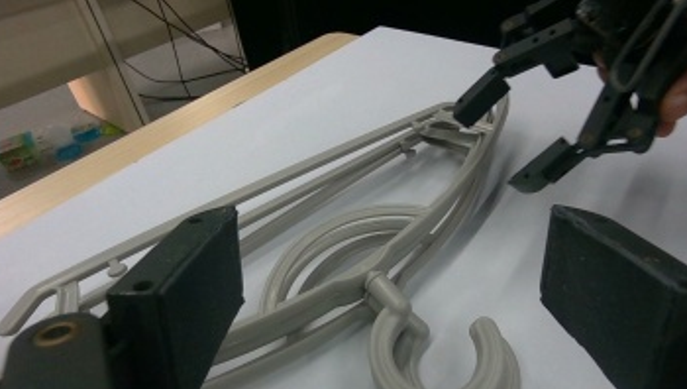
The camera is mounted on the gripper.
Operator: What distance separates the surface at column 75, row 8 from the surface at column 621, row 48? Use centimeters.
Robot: about 160.8 cm
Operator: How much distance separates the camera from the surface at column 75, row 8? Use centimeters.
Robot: about 138.0 cm
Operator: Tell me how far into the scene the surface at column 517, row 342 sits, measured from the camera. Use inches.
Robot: about 9.2 in
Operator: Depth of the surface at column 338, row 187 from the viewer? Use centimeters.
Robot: about 34.1 cm
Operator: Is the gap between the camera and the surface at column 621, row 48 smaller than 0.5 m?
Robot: yes
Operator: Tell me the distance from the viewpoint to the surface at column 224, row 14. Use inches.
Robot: about 68.2 in
